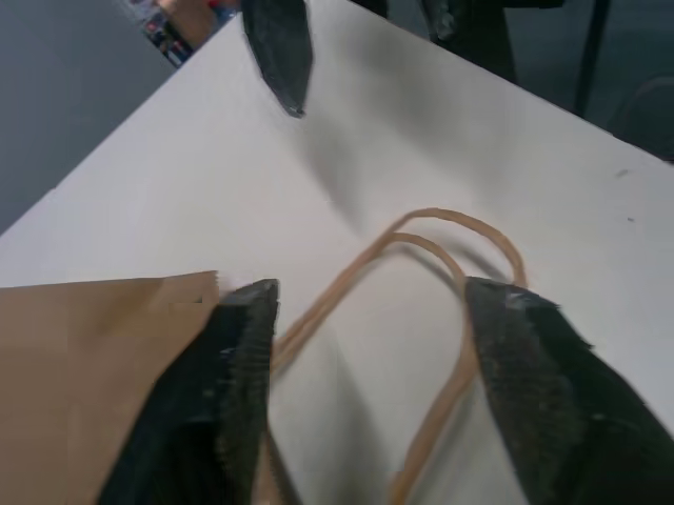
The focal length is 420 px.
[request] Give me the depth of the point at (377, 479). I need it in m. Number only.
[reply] 0.116
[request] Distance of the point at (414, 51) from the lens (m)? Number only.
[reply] 0.224
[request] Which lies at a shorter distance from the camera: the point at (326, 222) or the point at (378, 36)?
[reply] point at (326, 222)
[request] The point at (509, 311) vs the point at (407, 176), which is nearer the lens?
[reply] point at (509, 311)
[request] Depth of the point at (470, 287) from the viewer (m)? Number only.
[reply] 0.103
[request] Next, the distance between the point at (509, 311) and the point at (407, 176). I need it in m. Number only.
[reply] 0.106
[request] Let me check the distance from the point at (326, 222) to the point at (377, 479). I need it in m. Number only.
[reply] 0.104
